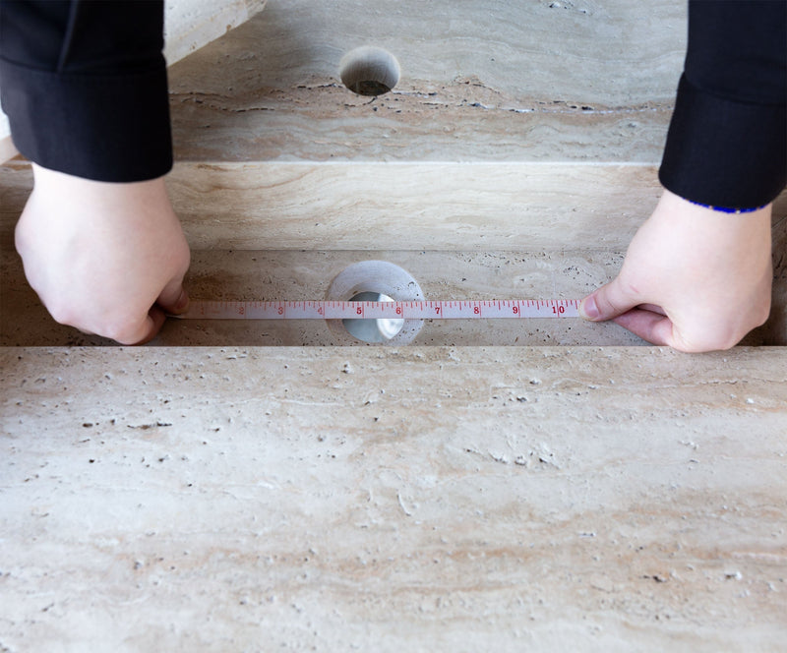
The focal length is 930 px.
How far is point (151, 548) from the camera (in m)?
0.453
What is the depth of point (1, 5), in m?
0.426
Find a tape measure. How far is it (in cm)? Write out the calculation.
Pixel: (386, 308)
Edges: (179, 317), (577, 308)
Apparent size = sqrt((577 - 179)^2 + (317 - 308)^2) = 398 px
Physical size ≈ 25.2 cm
Distance from the camera = focal length * physical size / apparent size = 930 * 25.2 / 398 = 58.9 cm
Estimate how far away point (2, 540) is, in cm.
45.4
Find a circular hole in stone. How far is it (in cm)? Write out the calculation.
Pixel: (376, 291)
Edges: (356, 263), (394, 345)
Apparent size = sqrt((394 - 356)^2 + (345 - 263)^2) = 90 px
Physical size ≈ 6.1 cm
Distance from the camera = focal length * physical size / apparent size = 930 * 6.1 / 90 = 63.0 cm
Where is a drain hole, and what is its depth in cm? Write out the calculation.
Pixel: (369, 71)
Edges: (339, 69), (399, 73)
Apparent size = sqrt((399 - 339)^2 + (73 - 69)^2) = 60 px
Physical size ≈ 3.8 cm
Distance from the camera = focal length * physical size / apparent size = 930 * 3.8 / 60 = 58.9 cm
